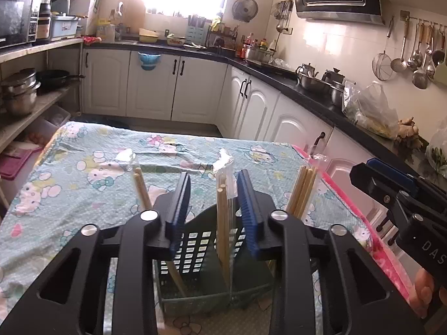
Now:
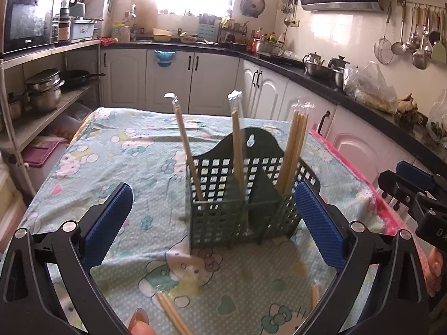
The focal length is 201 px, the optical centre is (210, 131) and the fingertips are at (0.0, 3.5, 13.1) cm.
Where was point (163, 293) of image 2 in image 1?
out of view
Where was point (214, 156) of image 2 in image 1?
[191, 229]
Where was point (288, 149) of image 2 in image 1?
[289, 208]
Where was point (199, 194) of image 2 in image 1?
[172, 269]
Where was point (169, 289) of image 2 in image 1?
out of view
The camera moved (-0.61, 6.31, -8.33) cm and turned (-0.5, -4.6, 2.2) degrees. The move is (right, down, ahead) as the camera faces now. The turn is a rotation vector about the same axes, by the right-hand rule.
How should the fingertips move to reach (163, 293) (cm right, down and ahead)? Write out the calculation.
Match in image 1: out of view, so can't triangulate
Depth by eye: about 18.2 cm
Right of the camera: about -5.8 cm
Down from the camera: about 20.0 cm
From the fingertips = (right, down, depth) - fingertips = (-5.8, 20.0, 18.2) - (0.0, 3.5, 13.1) = (-5.8, 16.5, 5.1) cm
Between the fingers? no
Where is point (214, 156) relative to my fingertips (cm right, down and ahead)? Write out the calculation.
Match in image 1: (191, 229)
Lens distortion: too large to triangulate
Depth by eye: about 26.7 cm
Right of the camera = (x - centre x) * depth / focal length = (214 - 210) * 26.7 / 201 = 0.5 cm
Down from the camera = (y - centre y) * depth / focal length = (156 - 131) * 26.7 / 201 = 3.3 cm
From the fingertips = (right, down, depth) - fingertips = (0.5, 3.3, 26.7) - (0.0, 3.5, 13.1) = (0.5, -0.2, 13.6) cm
Between the fingers? no
